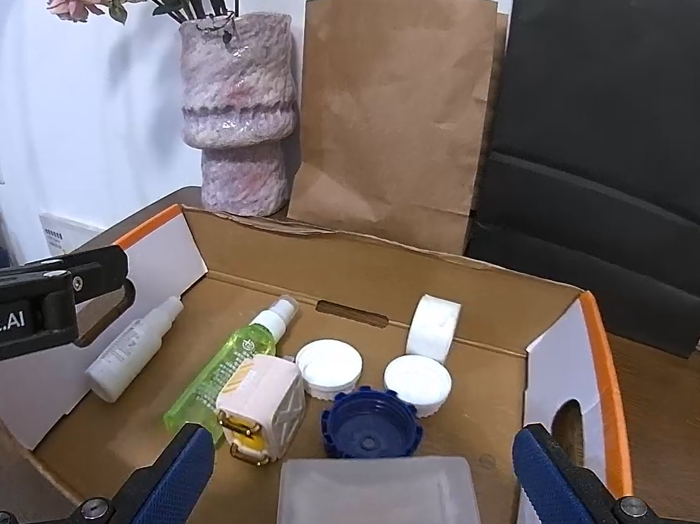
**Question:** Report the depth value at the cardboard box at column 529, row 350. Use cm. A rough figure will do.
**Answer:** 27

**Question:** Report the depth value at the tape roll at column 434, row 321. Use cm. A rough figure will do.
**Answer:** 24

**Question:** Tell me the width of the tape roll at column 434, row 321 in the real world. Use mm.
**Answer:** 28

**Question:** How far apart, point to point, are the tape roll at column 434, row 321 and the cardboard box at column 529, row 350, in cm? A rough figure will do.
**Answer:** 9

